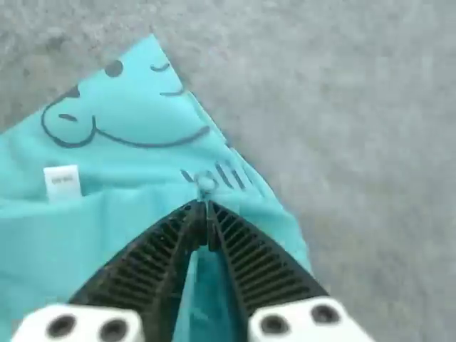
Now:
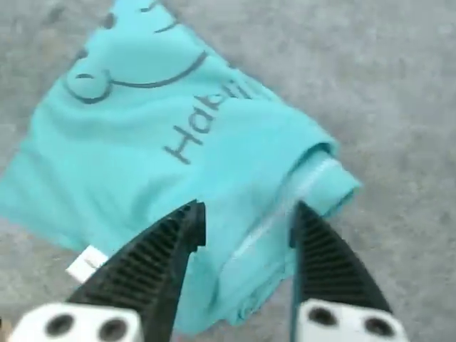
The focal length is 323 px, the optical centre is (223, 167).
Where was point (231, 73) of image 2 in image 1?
[229, 153]
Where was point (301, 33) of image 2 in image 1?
[304, 132]
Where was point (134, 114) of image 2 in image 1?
[115, 171]
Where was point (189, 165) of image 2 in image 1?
hidden
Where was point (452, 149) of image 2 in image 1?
[421, 275]
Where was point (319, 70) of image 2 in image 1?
[314, 171]
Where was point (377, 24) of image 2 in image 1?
[375, 142]
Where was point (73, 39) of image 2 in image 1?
[68, 74]
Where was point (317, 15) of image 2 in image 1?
[322, 119]
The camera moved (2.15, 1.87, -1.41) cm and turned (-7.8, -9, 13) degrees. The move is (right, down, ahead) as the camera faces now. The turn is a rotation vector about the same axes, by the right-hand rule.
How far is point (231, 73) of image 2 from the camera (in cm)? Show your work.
Match in image 1: (229, 153)
Lens distortion: small
Without the rotation = (229, 153) rotated by (7.8, 9, -13) degrees = (272, 101)
Parallax in x = 272 - 231 = 41 px
Pixels from centre = 272 - 223 = 49 px
Depth = (focal length × move right - pixels from centre × move ahead) / parallax = (323 × 2.15 - 49 × (-1.41)) / 41 = (694.45 - (-69.09)) / 41 = 763.54 / 41 = 18.6 cm
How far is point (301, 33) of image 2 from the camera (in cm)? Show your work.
Match in image 1: (304, 132)
Lens distortion: small
Without the rotation = (304, 132) rotated by (7.8, 9, -13) degrees = (347, 59)
Parallax in x = 347 - 301 = 46 px
Pixels from centre = 347 - 223 = 124 px
Depth = (focal length × move right - pixels from centre × move ahead) / parallax = (323 × 2.15 - 124 × (-1.41)) / 46 = (694.45 - (-174.84)) / 46 = 869.29 / 46 = 18.9 cm
